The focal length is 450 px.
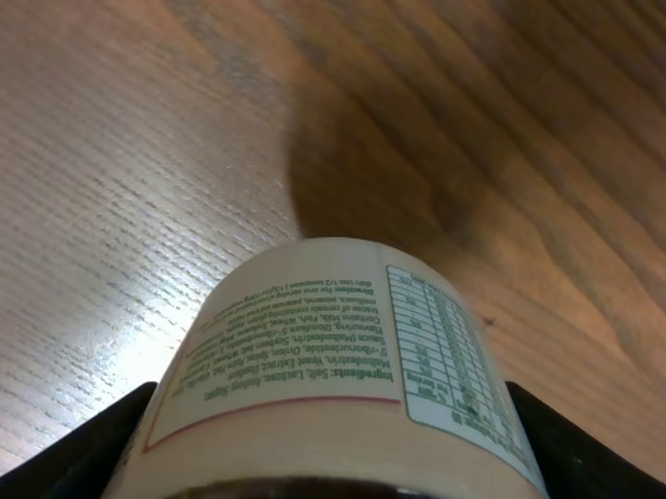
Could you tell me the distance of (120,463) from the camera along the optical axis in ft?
0.225

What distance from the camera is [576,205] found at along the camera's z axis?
157 millimetres

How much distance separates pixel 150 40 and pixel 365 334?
11.6 centimetres

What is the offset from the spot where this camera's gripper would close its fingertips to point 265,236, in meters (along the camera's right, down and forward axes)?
(-0.020, -0.038, 0.059)

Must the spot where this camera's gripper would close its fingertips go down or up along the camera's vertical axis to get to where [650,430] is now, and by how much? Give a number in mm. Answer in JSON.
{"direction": "down", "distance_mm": 41}

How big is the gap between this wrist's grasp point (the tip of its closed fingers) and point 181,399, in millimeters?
35

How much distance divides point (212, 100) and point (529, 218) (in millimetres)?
113

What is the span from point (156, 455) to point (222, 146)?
10.4 cm

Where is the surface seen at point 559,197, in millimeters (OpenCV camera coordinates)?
(78, -18, 156)

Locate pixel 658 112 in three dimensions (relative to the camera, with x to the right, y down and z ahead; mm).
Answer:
(107, -45, 149)

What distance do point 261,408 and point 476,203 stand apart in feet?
0.385

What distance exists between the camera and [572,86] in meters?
0.145

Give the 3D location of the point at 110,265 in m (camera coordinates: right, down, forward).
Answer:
(-0.078, 0.006, 0.154)

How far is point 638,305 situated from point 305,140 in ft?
0.452

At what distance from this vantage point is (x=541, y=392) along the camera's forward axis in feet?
0.589

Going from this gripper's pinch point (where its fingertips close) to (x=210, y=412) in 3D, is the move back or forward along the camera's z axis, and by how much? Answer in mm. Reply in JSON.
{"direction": "back", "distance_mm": 33}

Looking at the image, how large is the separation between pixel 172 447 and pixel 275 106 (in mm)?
109

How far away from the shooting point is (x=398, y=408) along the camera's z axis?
6.1 centimetres

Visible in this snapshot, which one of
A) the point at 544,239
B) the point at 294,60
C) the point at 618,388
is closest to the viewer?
the point at 294,60

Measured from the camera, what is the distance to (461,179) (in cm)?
15.2

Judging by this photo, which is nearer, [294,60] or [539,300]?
[294,60]

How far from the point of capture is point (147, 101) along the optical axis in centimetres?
13.9

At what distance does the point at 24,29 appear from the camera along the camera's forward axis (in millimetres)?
131

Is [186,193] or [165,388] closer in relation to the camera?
[165,388]

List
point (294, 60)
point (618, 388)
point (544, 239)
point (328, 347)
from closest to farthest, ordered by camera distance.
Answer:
point (328, 347), point (294, 60), point (544, 239), point (618, 388)

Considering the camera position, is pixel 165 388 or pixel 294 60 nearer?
pixel 165 388

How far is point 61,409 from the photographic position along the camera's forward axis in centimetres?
17.0
